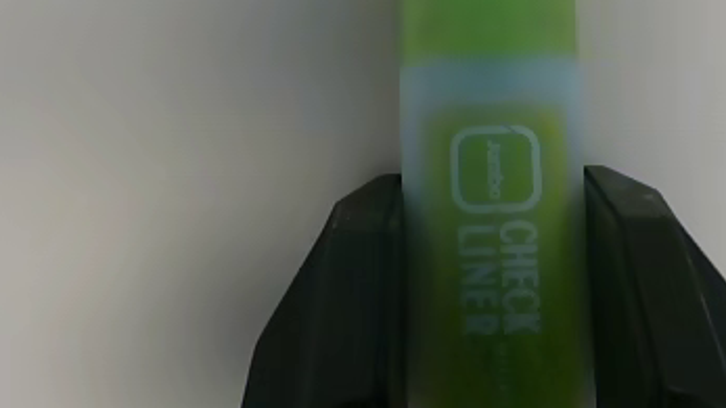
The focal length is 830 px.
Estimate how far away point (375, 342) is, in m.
0.085
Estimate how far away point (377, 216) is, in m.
0.103
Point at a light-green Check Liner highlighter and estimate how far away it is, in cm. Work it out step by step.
Pixel: (490, 157)
Edges: (405, 189), (580, 183)
Size in pixels = √((580 − 405)² + (189 − 183)²) = 175 px
Actual size ≈ 2.3 cm
Distance = focal length × actual size ÷ size in pixels = 830 × 2.3 ÷ 175 = 10.9 cm
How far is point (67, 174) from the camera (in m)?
0.126
